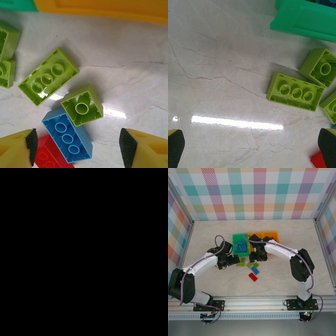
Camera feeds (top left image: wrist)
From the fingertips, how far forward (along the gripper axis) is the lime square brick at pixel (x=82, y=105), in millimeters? 50 millimeters.
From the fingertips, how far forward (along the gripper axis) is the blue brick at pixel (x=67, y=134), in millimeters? 42 millimeters.
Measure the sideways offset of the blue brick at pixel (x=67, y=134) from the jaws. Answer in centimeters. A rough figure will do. Left 1 centimeter.
